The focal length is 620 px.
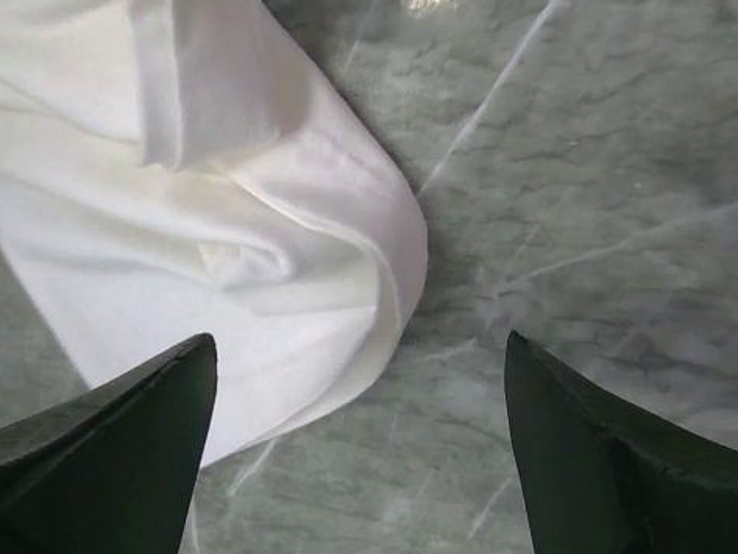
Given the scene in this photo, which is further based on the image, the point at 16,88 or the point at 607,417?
the point at 16,88

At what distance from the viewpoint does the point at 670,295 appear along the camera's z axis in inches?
6.85

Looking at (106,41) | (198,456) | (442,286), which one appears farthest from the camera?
(442,286)

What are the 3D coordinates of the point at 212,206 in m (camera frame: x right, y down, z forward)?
(-0.045, -0.020, 0.178)

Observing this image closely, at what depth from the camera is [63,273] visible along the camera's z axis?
227 mm

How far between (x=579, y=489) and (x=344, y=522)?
158 mm

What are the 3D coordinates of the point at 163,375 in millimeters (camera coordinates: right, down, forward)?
(-38, 18, 114)

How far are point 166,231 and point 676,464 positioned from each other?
0.513 ft

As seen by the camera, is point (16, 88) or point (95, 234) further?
point (95, 234)

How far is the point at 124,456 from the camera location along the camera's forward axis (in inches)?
3.83

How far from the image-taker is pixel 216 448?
8.76 inches

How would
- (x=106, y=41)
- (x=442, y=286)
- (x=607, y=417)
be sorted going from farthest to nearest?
(x=442, y=286)
(x=106, y=41)
(x=607, y=417)

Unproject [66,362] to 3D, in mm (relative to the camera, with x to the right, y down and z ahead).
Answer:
(-120, 34, 244)

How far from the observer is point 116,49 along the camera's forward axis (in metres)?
0.164

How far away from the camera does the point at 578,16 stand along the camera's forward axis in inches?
6.29

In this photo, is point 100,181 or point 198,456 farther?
point 100,181

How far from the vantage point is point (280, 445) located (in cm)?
22.7

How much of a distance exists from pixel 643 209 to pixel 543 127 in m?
0.036

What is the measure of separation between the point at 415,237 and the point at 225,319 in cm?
7.5

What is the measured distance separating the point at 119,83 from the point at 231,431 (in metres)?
0.120

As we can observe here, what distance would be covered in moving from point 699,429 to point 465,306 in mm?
80

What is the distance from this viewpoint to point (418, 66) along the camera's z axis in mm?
175

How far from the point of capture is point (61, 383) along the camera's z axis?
9.77 inches
